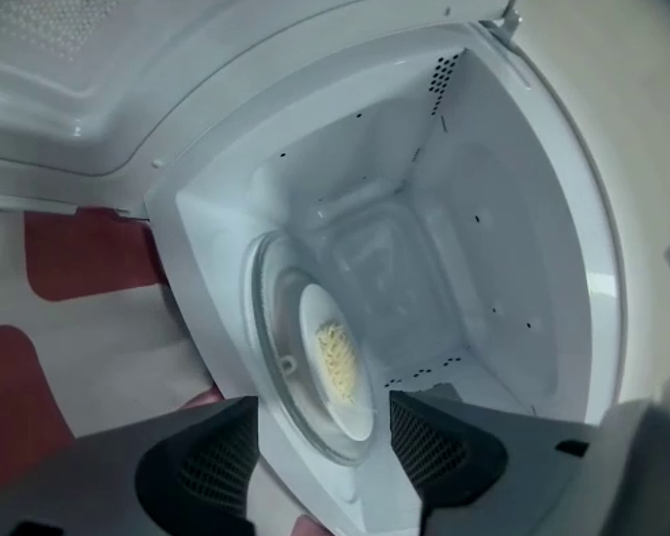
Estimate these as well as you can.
Operator: Could you tell me how far apart point (133, 342) and point (462, 325) really are?
Robot: 37.9 cm.
Operator: Could you tell me how far apart point (472, 320) and point (264, 170) really are?
Robot: 30.7 cm.
Operator: Could you tell me how far apart point (279, 418) and point (170, 366) really are?
Robot: 7.1 cm.
